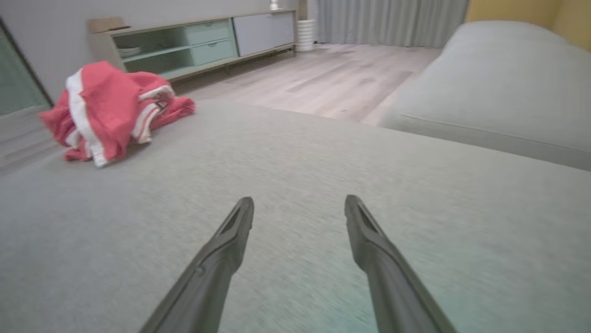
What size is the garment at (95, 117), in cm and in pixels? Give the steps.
Actual span ≈ 18.1 cm
Edges: (58, 143), (159, 76)
Apparent span = √((159 - 58)² + (143 - 76)²) = 121 px
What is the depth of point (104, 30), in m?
1.469
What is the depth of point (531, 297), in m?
0.121
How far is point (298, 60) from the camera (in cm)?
265.7
